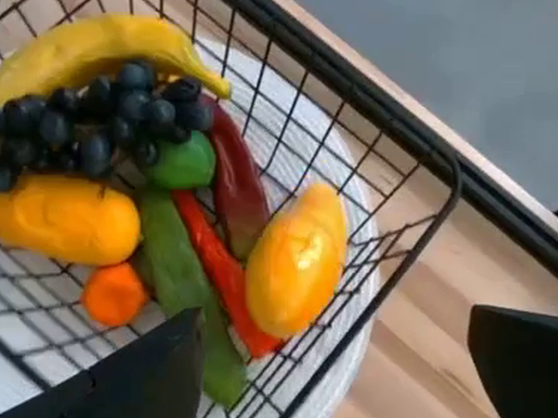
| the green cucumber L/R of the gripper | Left |
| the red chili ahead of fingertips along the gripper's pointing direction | 213 mm |
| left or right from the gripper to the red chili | Left |
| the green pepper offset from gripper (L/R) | Left: 85 mm |
